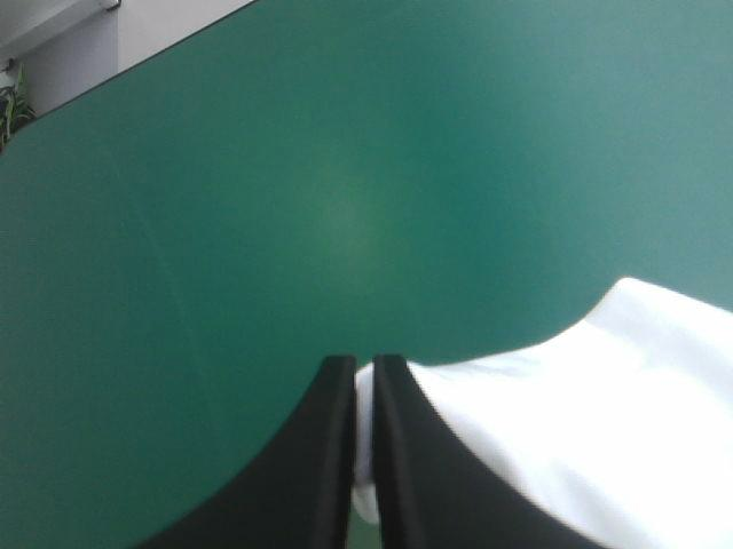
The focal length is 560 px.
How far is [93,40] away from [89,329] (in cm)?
204.7

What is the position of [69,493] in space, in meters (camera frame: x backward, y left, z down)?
(-0.293, 0.150, 0.127)

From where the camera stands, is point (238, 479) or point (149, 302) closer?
point (238, 479)

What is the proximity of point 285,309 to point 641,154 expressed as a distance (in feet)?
0.53

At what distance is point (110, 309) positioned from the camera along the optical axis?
0.32 meters

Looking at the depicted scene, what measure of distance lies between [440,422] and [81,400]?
0.909 feet

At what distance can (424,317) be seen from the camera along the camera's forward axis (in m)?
0.23

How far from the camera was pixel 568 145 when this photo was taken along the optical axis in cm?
22.2

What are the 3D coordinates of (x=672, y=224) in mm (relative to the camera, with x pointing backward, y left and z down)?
(-198, -107, -8)

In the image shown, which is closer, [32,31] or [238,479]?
[238,479]

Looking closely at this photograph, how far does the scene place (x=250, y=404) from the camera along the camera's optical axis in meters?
0.26

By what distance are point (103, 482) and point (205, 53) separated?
243 millimetres

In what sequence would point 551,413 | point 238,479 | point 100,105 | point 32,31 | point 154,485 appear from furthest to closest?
1. point 32,31
2. point 100,105
3. point 154,485
4. point 551,413
5. point 238,479

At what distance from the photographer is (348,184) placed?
0.872ft

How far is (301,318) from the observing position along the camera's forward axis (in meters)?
0.26

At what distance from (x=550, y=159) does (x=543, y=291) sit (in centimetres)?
5.3

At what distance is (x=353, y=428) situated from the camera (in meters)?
0.10

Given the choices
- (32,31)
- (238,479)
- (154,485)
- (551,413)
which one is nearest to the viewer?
(238,479)

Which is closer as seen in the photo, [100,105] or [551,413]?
[551,413]

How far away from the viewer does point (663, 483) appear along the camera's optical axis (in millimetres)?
173

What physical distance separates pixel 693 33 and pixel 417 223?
124 mm

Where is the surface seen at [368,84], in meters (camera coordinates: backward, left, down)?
(-0.277, -0.003, -0.079)

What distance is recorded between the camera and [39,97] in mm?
2054
